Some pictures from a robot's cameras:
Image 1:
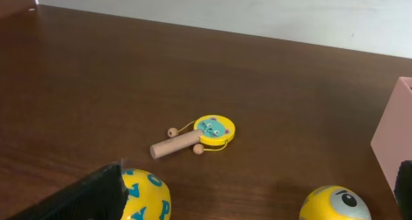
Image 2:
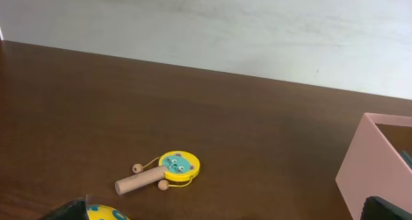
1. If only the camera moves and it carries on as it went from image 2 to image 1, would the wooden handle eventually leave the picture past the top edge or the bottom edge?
the top edge
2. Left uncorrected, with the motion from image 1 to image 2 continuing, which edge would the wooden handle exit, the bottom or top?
bottom
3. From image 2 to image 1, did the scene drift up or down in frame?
up
